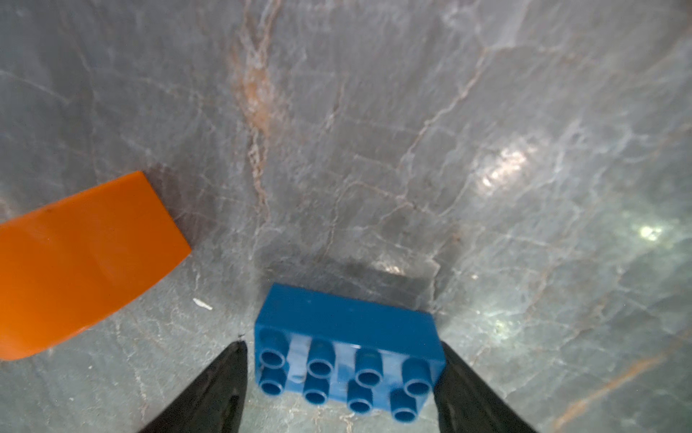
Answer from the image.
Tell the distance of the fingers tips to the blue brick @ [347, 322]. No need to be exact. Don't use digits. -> two centimetres
